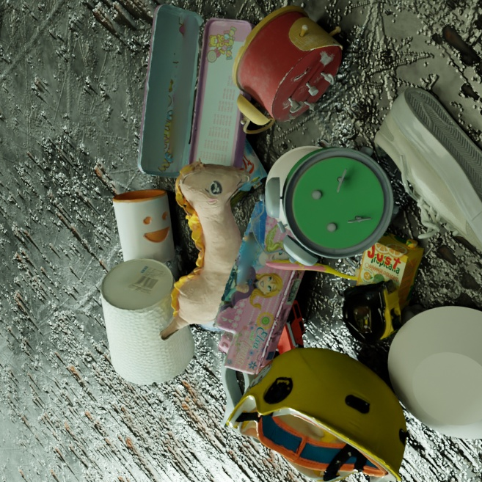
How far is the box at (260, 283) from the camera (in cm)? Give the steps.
Opposite edges: (276, 221), (227, 367)
True span parallel to the image plane ≈ 20.1 cm
Span in the image = √((276 − 227)² + (367 − 221)²) = 154 px
Focal length ≈ 670 px
Distance = focal length × true span / span in the image = 670 × 20.1 / 154 = 87.4 cm
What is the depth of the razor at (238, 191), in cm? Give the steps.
Opposite edges: (198, 158), (240, 200)
True span parallel to the image plane ≈ 8.2 cm
Span in the image = √((240 − 198)² + (200 − 158)²) = 59 px
Distance = focal length × true span / span in the image = 670 × 8.2 / 59 = 93.1 cm
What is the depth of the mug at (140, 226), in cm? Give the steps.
Opposite edges: (144, 189), (144, 258)
True span parallel to the image plane ≈ 10.7 cm
Span in the image = 258 − 189 = 69 px
Distance = focal length × true span / span in the image = 670 × 10.7 / 69 = 103.9 cm
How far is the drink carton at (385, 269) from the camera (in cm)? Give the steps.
Opposite edges: (411, 239), (380, 339)
True span parallel to the image plane ≈ 12.9 cm
Span in the image = √((411 − 380)² + (339 − 239)²) = 105 px
Distance = focal length × true span / span in the image = 670 × 12.9 / 105 = 82.3 cm
